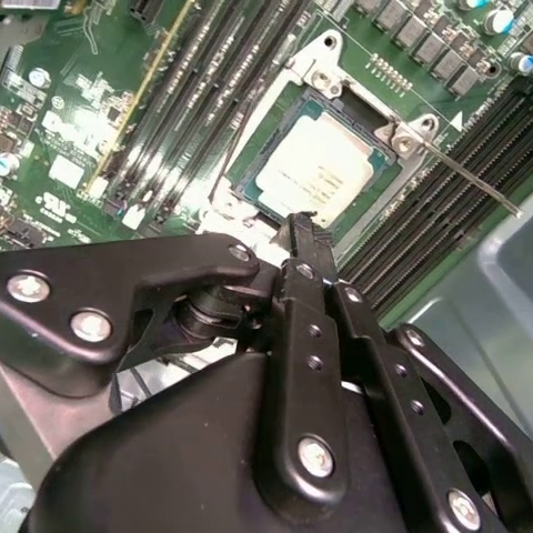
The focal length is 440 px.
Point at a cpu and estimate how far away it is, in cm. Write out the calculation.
Position in the image: (317, 167)
Edges: (283, 215), (349, 130)
Size in pixels = sqrt((349 - 283)^2 + (215 - 130)^2) = 108 px
Real size ≈ 4.8 cm
Depth = focal length * real size / size in pixels = 440 * 4.8 / 108 = 19.6 cm
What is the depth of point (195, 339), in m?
0.112
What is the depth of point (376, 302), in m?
0.236
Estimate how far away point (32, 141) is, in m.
0.199
